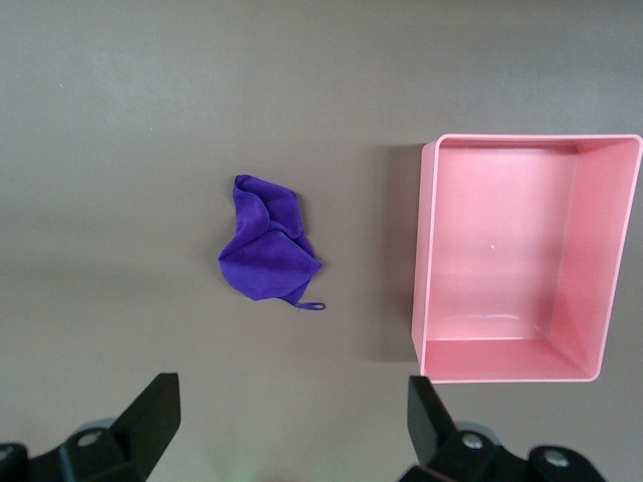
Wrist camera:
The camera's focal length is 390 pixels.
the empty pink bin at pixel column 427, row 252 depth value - 482 millimetres
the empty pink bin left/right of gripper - right
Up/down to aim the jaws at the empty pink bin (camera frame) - up
